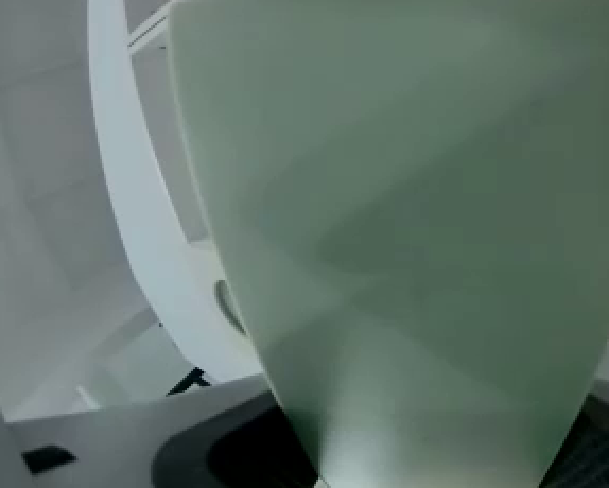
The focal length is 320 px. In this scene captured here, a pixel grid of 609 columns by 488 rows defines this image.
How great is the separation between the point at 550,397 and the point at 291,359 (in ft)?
0.152

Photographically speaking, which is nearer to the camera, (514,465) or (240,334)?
(514,465)

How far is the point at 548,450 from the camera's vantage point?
0.162ft

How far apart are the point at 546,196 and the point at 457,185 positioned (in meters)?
0.010

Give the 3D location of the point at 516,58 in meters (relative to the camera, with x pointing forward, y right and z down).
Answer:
(0.022, 0.018, -0.017)

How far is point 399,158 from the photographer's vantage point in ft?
0.104

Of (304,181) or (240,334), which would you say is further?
(240,334)

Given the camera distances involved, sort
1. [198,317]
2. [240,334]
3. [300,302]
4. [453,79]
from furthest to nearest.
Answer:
[198,317] → [240,334] → [300,302] → [453,79]

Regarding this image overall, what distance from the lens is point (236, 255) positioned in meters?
0.049

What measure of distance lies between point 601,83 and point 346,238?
0.033 meters

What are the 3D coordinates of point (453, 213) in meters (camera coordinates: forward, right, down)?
(0.033, 0.016, -0.003)

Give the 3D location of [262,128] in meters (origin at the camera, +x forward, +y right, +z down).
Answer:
(0.036, -0.005, -0.013)

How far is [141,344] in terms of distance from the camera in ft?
12.390

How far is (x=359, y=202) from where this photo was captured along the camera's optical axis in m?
0.037

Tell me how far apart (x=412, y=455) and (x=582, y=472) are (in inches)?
1.51

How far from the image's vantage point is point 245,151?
0.039m

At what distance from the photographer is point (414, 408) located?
5.3cm

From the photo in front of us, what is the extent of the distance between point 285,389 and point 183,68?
0.056 m

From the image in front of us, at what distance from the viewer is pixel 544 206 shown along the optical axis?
1.09 inches

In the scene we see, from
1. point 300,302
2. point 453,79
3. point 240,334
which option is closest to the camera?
point 453,79

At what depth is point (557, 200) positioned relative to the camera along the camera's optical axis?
1.06 inches
